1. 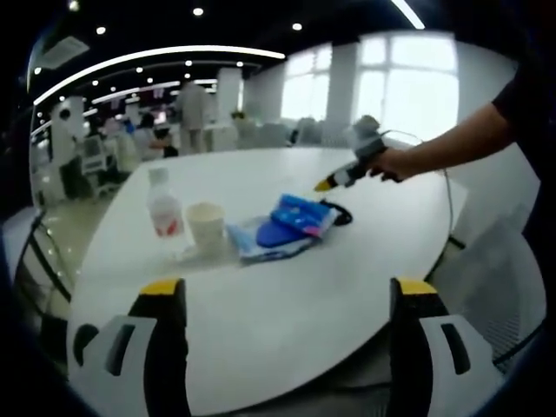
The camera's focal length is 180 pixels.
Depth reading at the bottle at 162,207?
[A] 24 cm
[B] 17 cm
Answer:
[A] 24 cm
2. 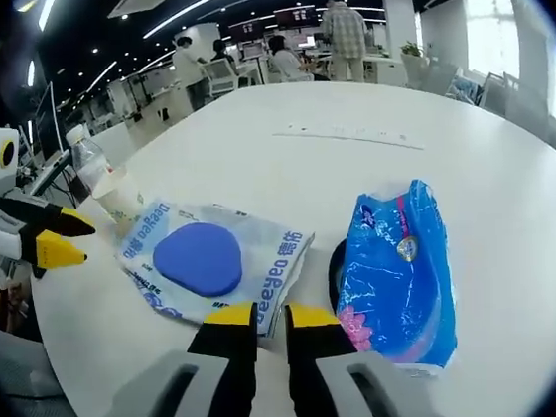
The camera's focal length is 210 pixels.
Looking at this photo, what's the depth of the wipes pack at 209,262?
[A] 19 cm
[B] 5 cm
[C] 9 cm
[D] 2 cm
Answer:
[A] 19 cm
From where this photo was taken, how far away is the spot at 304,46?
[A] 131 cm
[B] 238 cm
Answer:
[B] 238 cm
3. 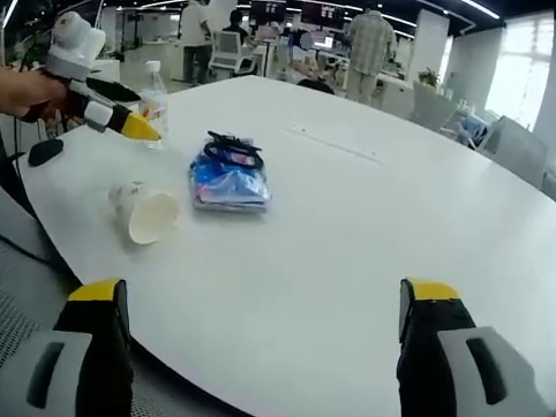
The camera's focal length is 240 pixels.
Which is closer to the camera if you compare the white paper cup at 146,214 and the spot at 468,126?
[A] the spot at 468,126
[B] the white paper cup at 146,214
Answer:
[B] the white paper cup at 146,214
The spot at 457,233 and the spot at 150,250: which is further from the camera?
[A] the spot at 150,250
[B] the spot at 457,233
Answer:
[B] the spot at 457,233
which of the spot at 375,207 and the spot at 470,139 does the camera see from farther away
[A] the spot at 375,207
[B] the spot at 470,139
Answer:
[B] the spot at 470,139
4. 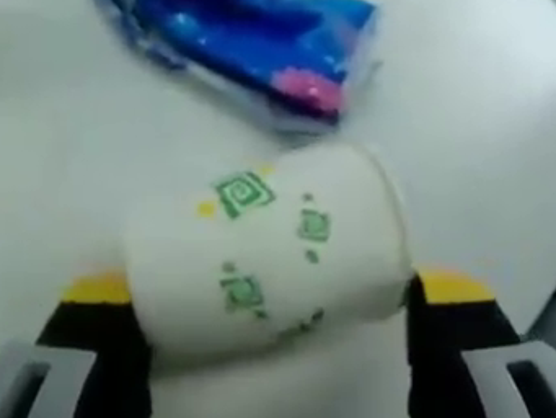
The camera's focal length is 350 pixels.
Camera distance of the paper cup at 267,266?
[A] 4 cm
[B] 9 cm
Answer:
[B] 9 cm
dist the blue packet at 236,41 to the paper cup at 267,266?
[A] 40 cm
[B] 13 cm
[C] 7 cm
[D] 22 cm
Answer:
[B] 13 cm
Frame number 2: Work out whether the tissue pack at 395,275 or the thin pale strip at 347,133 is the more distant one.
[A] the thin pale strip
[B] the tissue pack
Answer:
[A] the thin pale strip
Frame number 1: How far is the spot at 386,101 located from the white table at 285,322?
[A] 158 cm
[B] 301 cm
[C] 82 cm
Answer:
[B] 301 cm
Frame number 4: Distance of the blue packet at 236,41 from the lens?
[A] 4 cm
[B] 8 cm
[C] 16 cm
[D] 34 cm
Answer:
[C] 16 cm
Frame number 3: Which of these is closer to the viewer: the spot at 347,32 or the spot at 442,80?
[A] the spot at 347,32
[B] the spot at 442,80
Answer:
[A] the spot at 347,32
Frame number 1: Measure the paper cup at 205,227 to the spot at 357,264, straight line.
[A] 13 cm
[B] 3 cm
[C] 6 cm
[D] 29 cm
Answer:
[D] 29 cm
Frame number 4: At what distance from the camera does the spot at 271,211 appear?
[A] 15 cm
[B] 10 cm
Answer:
[B] 10 cm
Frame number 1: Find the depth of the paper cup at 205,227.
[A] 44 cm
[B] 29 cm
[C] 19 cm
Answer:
[B] 29 cm
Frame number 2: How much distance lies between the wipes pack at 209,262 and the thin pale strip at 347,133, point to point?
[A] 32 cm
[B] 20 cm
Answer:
[A] 32 cm
